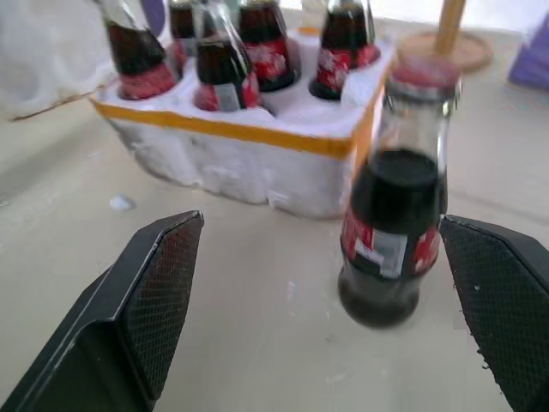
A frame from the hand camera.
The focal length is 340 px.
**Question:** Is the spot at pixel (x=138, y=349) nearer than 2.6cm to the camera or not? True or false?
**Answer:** False.

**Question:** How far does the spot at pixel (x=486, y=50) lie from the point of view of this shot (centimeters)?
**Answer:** Approx. 49.8cm.

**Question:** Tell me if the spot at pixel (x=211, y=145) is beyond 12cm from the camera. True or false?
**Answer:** True.

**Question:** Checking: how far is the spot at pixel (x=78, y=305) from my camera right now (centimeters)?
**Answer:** Approx. 5.8cm.

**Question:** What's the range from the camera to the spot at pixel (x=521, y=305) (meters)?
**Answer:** Approx. 0.066m.

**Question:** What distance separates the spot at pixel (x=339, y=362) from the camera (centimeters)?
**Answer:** Approx. 22.8cm.

